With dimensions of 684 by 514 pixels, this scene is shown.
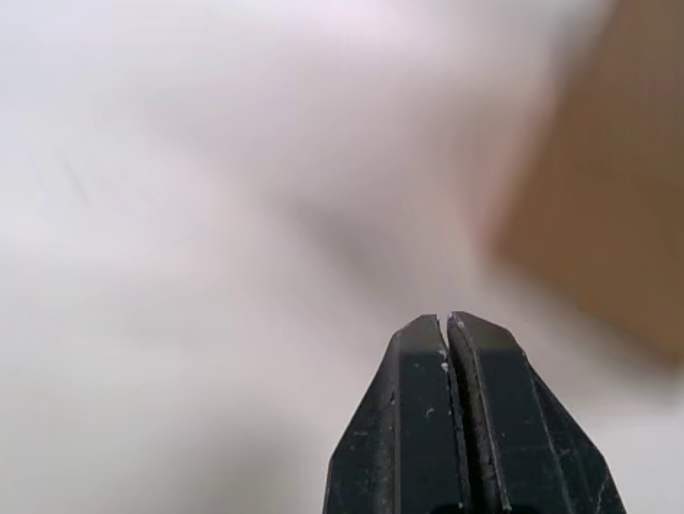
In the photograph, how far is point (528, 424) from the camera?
0.203 ft

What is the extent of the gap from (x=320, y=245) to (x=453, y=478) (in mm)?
93

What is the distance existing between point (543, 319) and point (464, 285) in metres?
0.02

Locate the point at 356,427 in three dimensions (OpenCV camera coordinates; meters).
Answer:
(0.002, 0.020, 0.068)

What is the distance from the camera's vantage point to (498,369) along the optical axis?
2.72 inches

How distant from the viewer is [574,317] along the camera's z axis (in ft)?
0.45

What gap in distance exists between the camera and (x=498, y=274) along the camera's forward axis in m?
0.14

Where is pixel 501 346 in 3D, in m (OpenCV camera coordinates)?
(0.021, 0.012, 0.074)

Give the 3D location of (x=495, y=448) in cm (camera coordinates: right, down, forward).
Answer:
(1.7, 2.1, 5.9)

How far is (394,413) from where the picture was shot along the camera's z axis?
6.6cm

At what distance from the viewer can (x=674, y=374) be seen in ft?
0.42

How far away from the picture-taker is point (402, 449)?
6.0 centimetres

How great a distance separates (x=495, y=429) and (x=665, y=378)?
0.09 meters

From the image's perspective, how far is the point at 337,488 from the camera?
6.0cm

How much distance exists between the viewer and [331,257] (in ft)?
0.47
